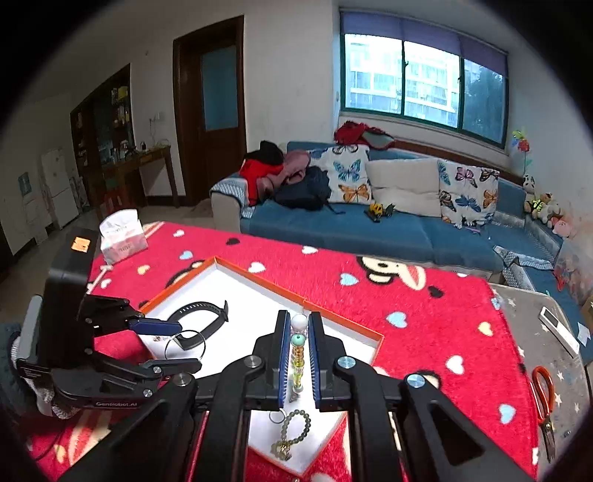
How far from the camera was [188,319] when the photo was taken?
0.298 m

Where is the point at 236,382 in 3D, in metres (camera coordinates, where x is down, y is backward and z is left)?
(0.042, -0.066, 0.020)

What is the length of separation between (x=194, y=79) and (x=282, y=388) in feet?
9.387

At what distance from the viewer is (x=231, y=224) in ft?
4.454

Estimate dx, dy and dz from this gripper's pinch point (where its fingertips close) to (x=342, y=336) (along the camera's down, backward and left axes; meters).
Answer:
(0.067, -0.151, -0.058)

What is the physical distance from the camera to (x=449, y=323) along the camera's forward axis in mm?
283

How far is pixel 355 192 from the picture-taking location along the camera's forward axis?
5.021 feet

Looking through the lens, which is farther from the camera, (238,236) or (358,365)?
(238,236)

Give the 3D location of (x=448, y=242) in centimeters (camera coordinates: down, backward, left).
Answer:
(-8.2, -113.4, -89.7)

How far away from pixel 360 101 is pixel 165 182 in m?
2.491

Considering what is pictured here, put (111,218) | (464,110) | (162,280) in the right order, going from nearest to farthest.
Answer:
1. (162,280)
2. (111,218)
3. (464,110)

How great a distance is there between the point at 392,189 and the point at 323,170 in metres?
0.528

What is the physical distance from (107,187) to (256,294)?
9.986 ft

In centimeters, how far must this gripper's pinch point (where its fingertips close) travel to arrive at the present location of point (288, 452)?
15.8

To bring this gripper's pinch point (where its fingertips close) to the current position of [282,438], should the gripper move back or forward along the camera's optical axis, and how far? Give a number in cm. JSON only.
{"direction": "forward", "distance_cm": 4.5}

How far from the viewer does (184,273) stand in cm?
38.9

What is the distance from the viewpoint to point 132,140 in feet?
6.912

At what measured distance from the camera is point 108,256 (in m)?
0.392

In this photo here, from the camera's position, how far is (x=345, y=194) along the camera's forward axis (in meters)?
1.518

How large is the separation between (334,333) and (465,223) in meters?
1.659

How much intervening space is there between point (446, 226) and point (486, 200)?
1.804 feet

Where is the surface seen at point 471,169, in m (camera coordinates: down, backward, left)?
(-0.682, -1.303, -1.369)

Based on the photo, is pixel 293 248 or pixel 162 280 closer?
pixel 162 280

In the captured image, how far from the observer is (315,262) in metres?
0.418

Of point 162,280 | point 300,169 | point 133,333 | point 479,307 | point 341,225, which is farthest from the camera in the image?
point 300,169

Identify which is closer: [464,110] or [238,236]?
[238,236]

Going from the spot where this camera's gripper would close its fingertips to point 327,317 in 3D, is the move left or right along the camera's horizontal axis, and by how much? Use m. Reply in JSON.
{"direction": "right", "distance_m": 0.038}
